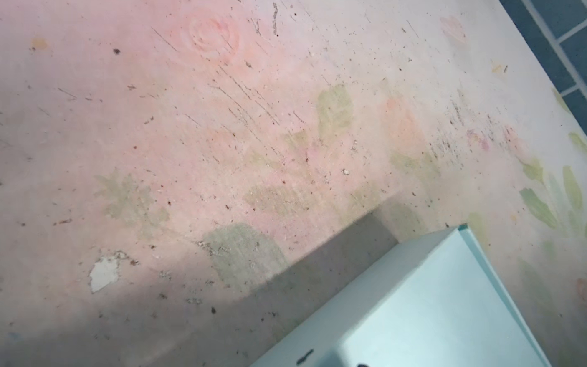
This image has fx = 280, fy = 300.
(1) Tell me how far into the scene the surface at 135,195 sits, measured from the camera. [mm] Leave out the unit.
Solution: 121
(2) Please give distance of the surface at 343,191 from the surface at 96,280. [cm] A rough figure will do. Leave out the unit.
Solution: 14
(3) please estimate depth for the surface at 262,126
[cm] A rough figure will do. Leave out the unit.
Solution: 17
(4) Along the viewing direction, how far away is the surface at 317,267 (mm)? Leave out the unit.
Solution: 154
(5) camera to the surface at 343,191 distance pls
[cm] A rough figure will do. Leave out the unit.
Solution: 18
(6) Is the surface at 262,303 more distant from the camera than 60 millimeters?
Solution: Yes
